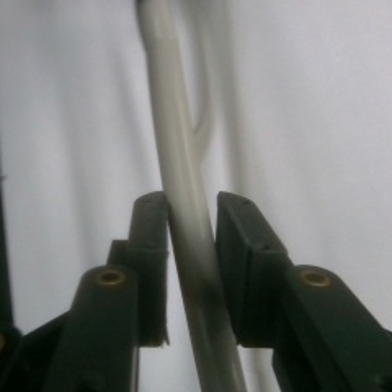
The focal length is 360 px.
What is the distance between the camera and pixel (98,58) (millimeters)? A rough figure will do. Format: JSON
Answer:
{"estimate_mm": 243}
Can you tell how much farther the camera is from pixel (111,219) than from pixel (225,338) (millimeters)? A rough figure will do. Format: JSON
Answer:
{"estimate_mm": 122}
At what distance from the camera does pixel (201,129) appear (millimeters)? A rough figure will do. Format: JSON
Answer:
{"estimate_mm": 239}
Find the depth of pixel (280,209). [millimeters] A rough figure will do. Format: JSON
Answer:
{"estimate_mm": 232}
How far back from the lens is pixel (306,170) (millimeters)? A rough figure will do. Format: JSON
Answer:
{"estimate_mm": 243}
In this picture, how far from the camera is pixel (289,200) (millimeters)? A rough figure will do. Format: JSON
Answer:
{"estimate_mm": 235}
If I drew a straight line from pixel (98,58) to pixel (111,219), how long would it be (millimeters)? A rough figure will do. Format: JSON
Answer:
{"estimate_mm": 117}
